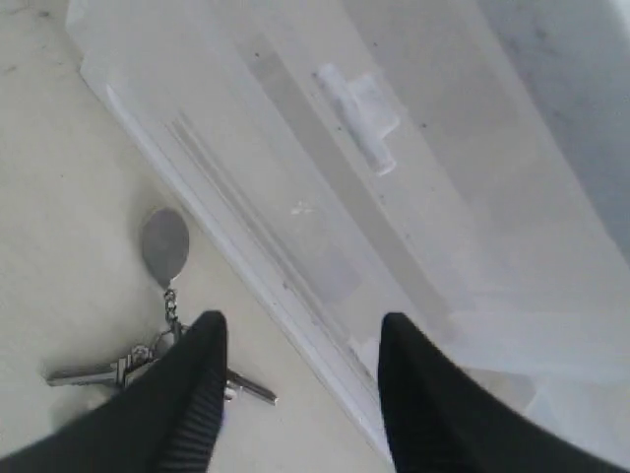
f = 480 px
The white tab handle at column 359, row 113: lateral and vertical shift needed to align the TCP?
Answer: 12 millimetres to the right; 55 millimetres up
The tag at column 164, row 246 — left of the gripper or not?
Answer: Yes
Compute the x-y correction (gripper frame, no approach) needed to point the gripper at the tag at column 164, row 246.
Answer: 78 millimetres to the left; 35 millimetres down
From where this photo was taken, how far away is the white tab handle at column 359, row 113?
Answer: About 115 millimetres
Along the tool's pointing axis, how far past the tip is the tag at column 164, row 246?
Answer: About 141 millimetres
